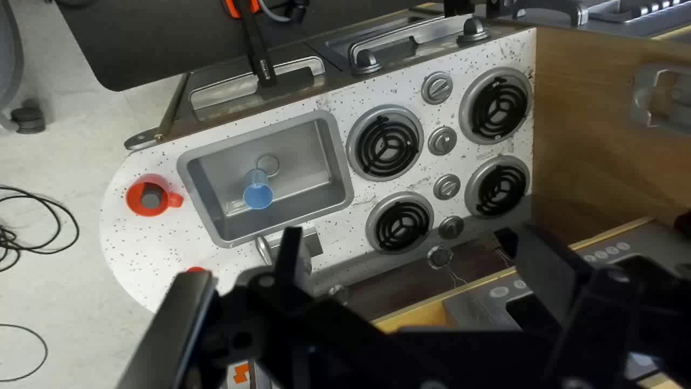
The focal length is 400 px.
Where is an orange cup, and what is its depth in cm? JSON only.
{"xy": [149, 198], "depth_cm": 53.9}
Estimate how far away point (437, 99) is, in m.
0.648
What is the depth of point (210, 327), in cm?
10.2
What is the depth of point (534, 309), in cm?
46.4
